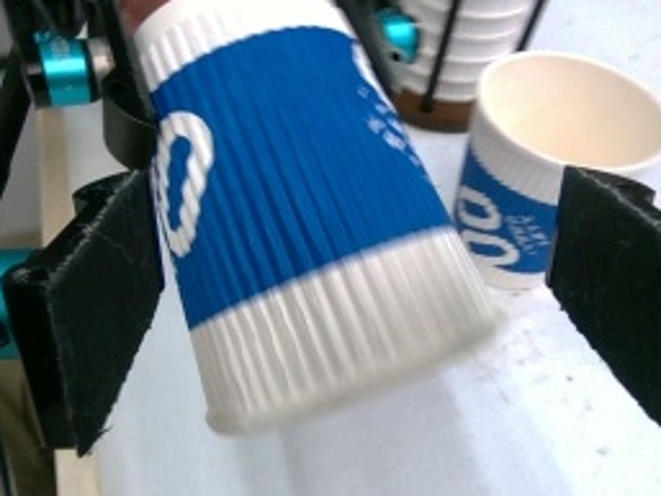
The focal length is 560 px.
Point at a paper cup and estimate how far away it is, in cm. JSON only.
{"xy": [335, 296], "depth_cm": 10.4}
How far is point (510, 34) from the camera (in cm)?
33.0
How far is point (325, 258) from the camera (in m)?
0.105
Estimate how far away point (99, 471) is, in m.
0.209
